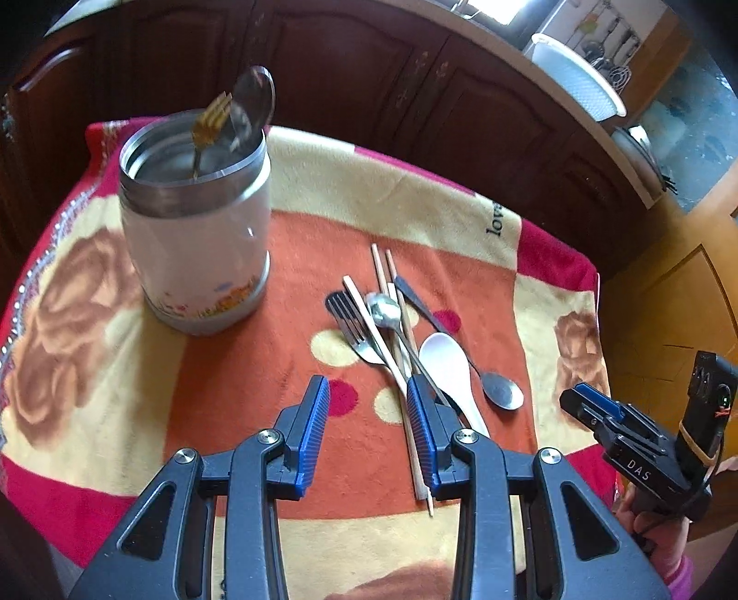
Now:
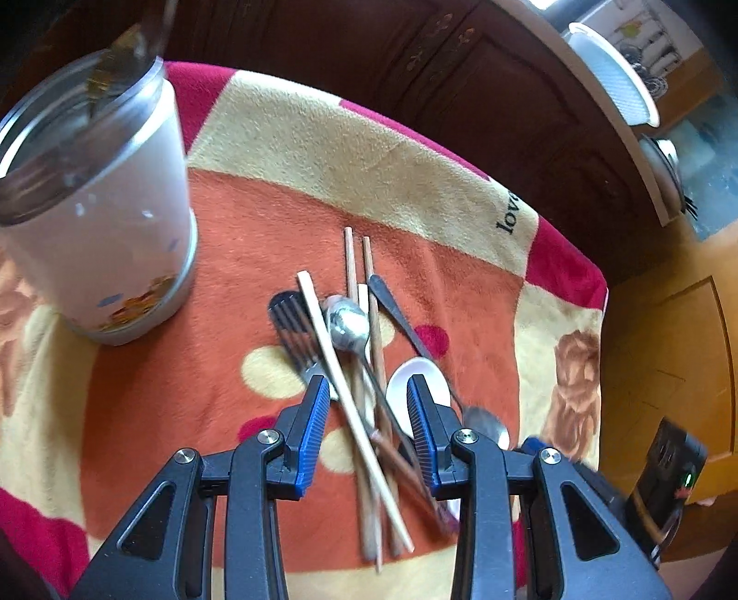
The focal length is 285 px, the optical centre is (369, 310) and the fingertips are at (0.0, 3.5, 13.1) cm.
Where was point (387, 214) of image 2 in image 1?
[401, 231]
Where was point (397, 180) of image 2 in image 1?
[405, 205]
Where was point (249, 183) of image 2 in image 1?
[297, 216]
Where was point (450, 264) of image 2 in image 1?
[454, 264]
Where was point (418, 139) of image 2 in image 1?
[416, 172]
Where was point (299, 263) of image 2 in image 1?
[342, 270]
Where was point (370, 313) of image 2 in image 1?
[399, 303]
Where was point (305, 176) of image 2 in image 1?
[337, 208]
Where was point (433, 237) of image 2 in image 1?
[438, 245]
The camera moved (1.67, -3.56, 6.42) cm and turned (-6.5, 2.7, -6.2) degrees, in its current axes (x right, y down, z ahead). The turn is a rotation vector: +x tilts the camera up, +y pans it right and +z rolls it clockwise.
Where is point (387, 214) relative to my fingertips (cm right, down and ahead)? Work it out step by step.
Same point in image 1: (401, 231)
Lens distortion: too large to triangulate
Estimated depth: about 22.2 cm
Right of the camera: about 1.5 cm
Down from the camera: about -7.8 cm
Offset = (right, down, depth) - fingertips = (1.5, -7.8, 22.2) - (0.0, 3.5, 13.1) = (1.5, -11.3, 9.1) cm
Would the fingertips close on that exact spot? no
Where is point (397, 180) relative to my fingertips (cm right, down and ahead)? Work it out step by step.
Same point in image 1: (405, 205)
Lens distortion: small
Corrected for the turn = (405, 205) rotated by (6.5, -2.7, 6.2) degrees = (406, 171)
Disparity in x = 406 - 397 = 9 px, too small to triangulate
Estimated depth: about 21.7 cm
Right of the camera: about 2.4 cm
Down from the camera: about -10.7 cm
Offset = (right, down, depth) - fingertips = (2.4, -10.7, 21.7) - (0.0, 3.5, 13.1) = (2.4, -14.2, 8.6) cm
Would the fingertips close on that exact spot? no
